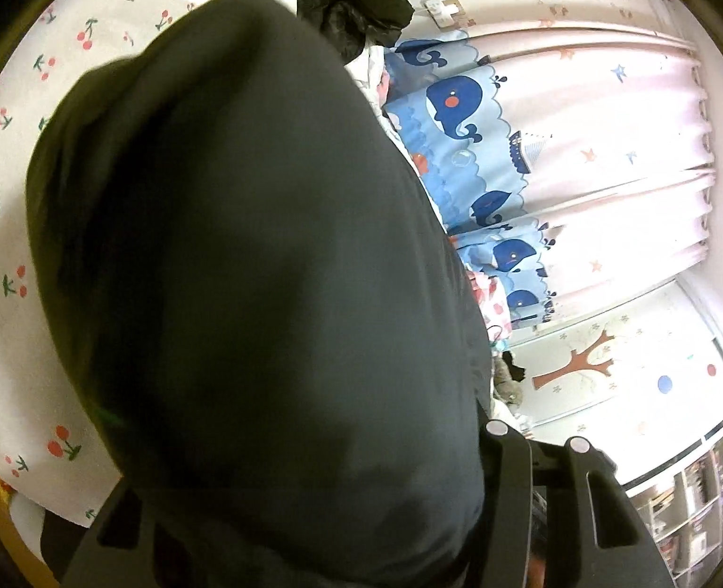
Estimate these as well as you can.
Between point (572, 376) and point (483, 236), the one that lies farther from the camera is point (572, 376).
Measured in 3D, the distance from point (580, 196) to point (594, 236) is 0.2 meters.
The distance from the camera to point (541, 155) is 1.0 meters.
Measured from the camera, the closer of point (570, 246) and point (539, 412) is point (570, 246).
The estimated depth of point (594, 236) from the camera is 1.1 meters.
